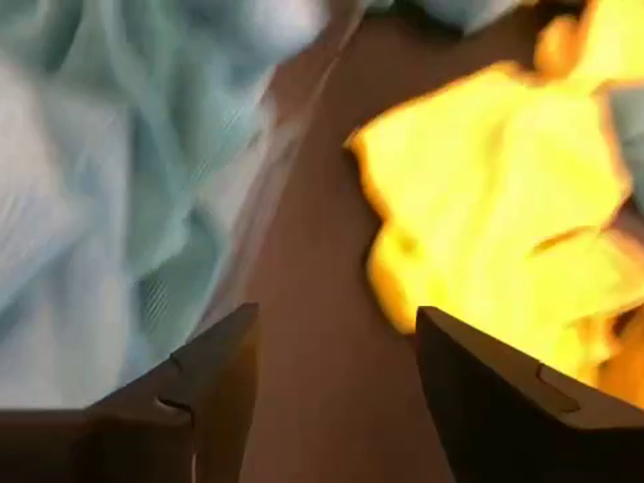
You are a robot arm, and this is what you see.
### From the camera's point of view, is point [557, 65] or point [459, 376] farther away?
Point [557, 65]

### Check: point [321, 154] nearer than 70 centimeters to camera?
Yes

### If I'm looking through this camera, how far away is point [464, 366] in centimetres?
8.2 centimeters

